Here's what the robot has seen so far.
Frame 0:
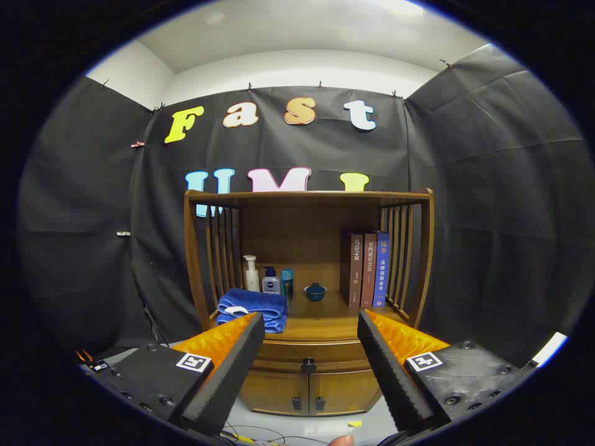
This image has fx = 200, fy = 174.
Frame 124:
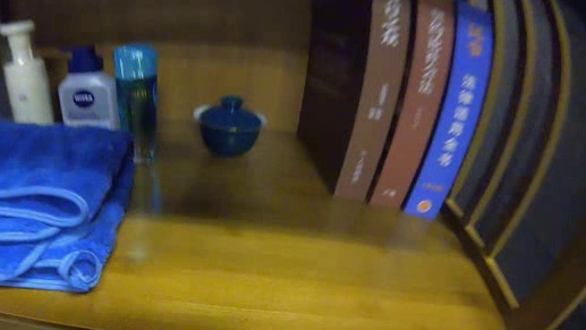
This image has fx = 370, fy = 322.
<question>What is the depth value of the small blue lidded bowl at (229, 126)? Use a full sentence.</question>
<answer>As far as I can tell, the small blue lidded bowl at (229, 126) is 0.375 m from the camera.</answer>
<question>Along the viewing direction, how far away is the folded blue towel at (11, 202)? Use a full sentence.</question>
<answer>The camera sees the folded blue towel at (11, 202) at a depth of 0.193 m.</answer>
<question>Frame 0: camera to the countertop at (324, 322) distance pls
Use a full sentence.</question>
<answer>Looking through the camera, the countertop at (324, 322) is about 0.499 m away.</answer>
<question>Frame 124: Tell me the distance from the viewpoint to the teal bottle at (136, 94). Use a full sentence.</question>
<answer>The teal bottle at (136, 94) lies at roughly 0.326 m from the camera.</answer>
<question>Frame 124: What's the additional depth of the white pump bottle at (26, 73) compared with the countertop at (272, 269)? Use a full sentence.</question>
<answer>The distance from the camera to the white pump bottle at (26, 73) exceeds that to the countertop at (272, 269) by 0.040 m.</answer>
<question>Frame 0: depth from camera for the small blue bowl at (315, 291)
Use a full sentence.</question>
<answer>The z-distance from the camera to the small blue bowl at (315, 291) is 0.644 m.</answer>
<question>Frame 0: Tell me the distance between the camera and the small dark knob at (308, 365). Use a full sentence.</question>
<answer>The z-distance from the camera to the small dark knob at (308, 365) is 0.387 m.</answer>
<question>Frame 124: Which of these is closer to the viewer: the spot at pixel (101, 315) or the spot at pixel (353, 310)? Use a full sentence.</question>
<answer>Between the spot at pixel (353, 310) and the spot at pixel (101, 315), the nearer to the camera turns out to be the spot at pixel (101, 315).</answer>
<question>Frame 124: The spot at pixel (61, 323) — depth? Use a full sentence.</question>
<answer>The spot at pixel (61, 323) appears at a camera distance of 0.169 m.</answer>
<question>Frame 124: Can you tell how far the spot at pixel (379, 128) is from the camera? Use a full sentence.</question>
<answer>The photo places the spot at pixel (379, 128) at a depth of 0.340 m.</answer>
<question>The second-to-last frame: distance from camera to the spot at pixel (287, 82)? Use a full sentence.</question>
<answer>The spot at pixel (287, 82) lies at roughly 1.110 m from the camera.</answer>
